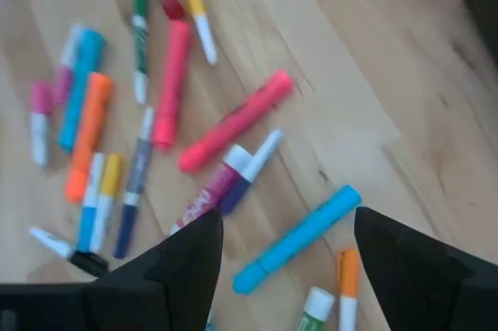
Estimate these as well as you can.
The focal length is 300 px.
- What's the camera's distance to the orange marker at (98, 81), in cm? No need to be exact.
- Approximately 28 centimeters.
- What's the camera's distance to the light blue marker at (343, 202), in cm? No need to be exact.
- Approximately 23 centimeters.
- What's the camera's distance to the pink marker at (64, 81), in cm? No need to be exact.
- Approximately 29 centimeters.
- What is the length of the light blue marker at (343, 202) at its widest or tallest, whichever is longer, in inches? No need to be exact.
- Approximately 5 inches.
